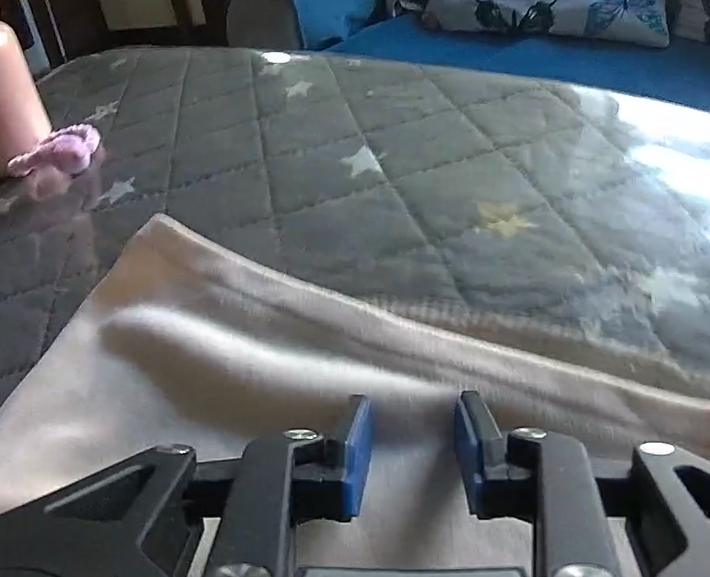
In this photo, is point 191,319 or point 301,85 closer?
point 191,319

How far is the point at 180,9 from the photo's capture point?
2407 millimetres

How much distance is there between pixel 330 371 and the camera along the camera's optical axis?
0.185 metres

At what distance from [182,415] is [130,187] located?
17.4 centimetres

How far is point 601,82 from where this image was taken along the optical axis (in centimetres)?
99.6

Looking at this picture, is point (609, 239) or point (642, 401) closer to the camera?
point (642, 401)

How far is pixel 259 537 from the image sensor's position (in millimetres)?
67

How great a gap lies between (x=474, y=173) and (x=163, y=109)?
0.781 ft

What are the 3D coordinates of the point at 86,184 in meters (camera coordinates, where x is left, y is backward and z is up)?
(0.164, -0.325, 0.061)

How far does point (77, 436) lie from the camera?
18.3cm

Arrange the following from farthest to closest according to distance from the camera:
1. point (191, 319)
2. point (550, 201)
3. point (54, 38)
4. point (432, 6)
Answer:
point (54, 38) → point (432, 6) → point (550, 201) → point (191, 319)

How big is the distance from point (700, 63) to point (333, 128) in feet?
3.627

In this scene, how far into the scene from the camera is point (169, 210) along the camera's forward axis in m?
0.285

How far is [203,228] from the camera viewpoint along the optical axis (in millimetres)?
268

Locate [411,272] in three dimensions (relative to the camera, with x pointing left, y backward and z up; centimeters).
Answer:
(-2.1, -22.2, 0.6)

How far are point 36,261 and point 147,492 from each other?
0.805 feet

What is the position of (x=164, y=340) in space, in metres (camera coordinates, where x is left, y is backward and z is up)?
(0.070, -0.205, -0.019)

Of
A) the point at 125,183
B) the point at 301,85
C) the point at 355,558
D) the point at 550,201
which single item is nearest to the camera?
the point at 355,558

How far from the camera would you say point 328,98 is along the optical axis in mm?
348

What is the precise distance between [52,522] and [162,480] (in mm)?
20

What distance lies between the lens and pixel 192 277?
8.74 inches

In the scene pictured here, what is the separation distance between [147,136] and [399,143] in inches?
6.78

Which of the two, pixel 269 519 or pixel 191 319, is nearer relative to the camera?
pixel 269 519
